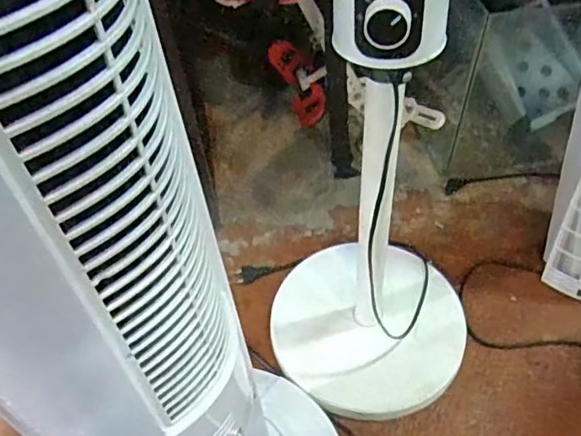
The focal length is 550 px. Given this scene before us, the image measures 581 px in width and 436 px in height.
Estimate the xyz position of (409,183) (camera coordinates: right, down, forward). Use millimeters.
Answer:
(224, -66, 1040)

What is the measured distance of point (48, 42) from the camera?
169 mm

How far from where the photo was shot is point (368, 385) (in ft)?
2.548

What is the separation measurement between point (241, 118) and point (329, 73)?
0.973 ft

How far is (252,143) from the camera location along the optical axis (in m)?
1.151

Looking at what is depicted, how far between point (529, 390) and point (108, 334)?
69.5 cm

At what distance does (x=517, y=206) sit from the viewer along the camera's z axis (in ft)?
3.292

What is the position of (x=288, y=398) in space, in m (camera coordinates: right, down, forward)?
(-0.002, 0.245, 0.752)

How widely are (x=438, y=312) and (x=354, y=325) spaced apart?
13.1cm

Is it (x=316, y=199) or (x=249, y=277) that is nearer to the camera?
(x=249, y=277)

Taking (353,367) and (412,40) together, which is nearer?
(412,40)

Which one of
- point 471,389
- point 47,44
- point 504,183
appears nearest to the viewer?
point 47,44

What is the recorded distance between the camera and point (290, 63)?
1.083 meters

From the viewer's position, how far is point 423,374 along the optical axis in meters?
0.782

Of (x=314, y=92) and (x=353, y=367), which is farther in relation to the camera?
(x=314, y=92)

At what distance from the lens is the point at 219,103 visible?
120.1cm

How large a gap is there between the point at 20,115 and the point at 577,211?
0.814 metres

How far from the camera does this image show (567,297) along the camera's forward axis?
876mm

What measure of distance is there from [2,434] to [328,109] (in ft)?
2.460

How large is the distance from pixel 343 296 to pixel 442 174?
0.348 metres

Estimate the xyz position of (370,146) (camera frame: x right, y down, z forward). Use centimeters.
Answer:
(8.3, -7.5, 57.5)

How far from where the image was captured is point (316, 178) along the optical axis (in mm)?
1072

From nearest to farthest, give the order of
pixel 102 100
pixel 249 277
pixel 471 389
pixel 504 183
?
pixel 102 100
pixel 471 389
pixel 249 277
pixel 504 183
